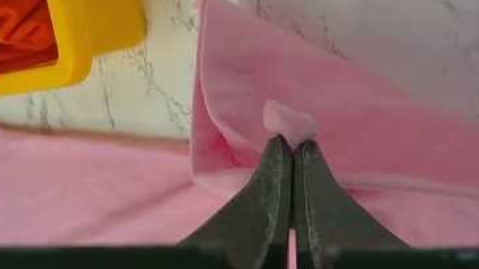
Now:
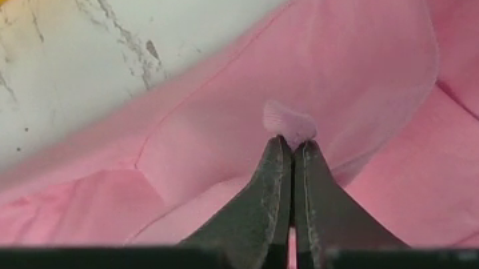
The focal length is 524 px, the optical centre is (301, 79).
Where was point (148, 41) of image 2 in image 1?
hidden
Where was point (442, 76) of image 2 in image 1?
out of view
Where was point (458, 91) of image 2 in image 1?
out of view
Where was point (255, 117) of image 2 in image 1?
out of view
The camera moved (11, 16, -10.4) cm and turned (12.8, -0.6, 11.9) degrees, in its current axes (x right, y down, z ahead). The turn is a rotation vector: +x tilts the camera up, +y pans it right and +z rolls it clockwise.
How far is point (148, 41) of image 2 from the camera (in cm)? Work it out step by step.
In image 1: hidden, so can't triangulate
Depth by eye ≈ 36.8 cm
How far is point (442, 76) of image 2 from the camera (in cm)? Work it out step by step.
In image 1: out of view, so can't triangulate
Depth by eye ≈ 26.4 cm
